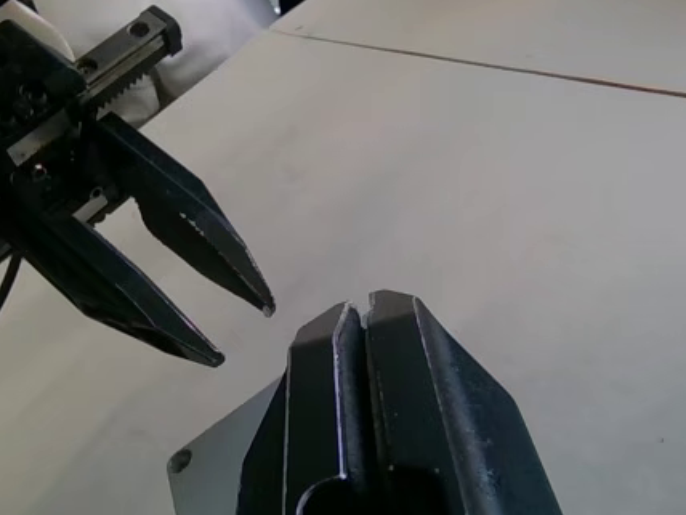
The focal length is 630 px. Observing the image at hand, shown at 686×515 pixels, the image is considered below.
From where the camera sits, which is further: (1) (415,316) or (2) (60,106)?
(2) (60,106)

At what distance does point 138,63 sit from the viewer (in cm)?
18.6

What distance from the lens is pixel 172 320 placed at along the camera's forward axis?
169 millimetres

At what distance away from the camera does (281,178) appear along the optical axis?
39.7 centimetres

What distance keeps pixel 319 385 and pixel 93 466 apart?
0.256 m

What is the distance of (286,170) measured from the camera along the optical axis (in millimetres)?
403

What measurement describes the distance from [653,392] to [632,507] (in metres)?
0.036

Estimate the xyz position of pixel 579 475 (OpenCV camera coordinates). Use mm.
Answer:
(62, 57, 162)

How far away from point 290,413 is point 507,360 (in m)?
0.142

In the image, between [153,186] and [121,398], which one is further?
[121,398]

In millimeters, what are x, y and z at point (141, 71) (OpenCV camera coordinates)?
(-61, -56, 190)

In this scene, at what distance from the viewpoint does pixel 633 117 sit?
0.909ft

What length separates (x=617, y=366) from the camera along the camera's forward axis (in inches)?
7.26

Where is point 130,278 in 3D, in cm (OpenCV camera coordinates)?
(-5.7, 0.6, 16.8)

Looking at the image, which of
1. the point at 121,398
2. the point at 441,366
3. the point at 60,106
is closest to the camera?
the point at 441,366

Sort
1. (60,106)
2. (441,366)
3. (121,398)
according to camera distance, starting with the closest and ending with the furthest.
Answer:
(441,366) < (60,106) < (121,398)

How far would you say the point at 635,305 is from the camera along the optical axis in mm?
200

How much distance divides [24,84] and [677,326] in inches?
7.84

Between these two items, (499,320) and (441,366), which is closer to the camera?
(441,366)

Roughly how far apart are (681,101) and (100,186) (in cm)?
23.7

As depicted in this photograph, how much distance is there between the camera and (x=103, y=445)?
0.296 metres

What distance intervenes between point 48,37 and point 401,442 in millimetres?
167

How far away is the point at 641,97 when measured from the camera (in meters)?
0.287
